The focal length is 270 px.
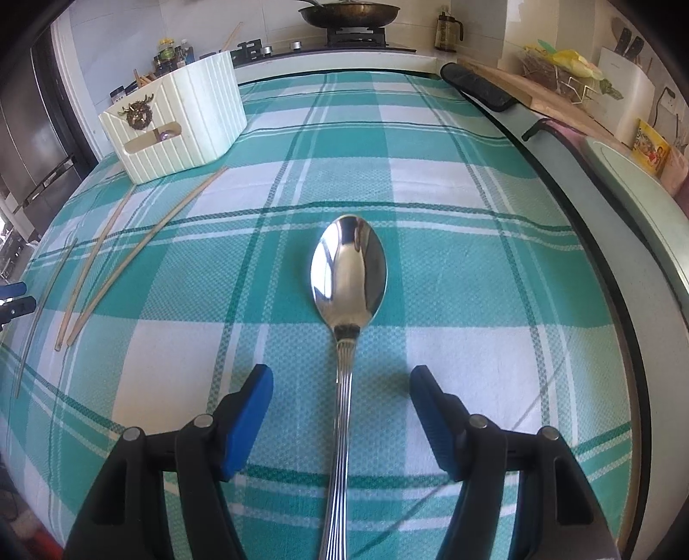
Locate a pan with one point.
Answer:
(349, 15)

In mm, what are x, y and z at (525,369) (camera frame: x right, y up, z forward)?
(102, -39, 115)

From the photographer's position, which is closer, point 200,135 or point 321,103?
point 200,135

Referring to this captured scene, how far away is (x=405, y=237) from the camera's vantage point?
0.167 metres

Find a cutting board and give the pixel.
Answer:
(555,103)

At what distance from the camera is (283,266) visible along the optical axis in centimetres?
16.2

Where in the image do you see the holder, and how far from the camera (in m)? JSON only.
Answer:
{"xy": [181, 125], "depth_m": 0.199}

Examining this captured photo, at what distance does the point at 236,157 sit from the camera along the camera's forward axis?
24.9cm

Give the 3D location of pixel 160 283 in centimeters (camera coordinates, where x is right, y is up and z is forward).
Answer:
(-13.4, 1.1, 16.4)

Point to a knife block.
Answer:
[624, 77]

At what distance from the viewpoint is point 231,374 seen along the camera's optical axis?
0.129 m

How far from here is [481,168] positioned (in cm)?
21.3

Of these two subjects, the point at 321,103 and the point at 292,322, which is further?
the point at 321,103

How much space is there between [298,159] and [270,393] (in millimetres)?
216

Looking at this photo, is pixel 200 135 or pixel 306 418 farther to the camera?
pixel 200 135

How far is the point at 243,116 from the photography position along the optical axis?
0.923ft

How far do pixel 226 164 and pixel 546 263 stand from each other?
1.034 ft

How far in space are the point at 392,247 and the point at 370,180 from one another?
0.077 m

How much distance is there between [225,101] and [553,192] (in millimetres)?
382

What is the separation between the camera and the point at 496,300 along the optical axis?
139 millimetres

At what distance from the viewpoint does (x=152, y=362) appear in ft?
0.433

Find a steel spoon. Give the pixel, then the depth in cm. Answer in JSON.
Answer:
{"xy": [349, 275], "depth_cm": 14.2}
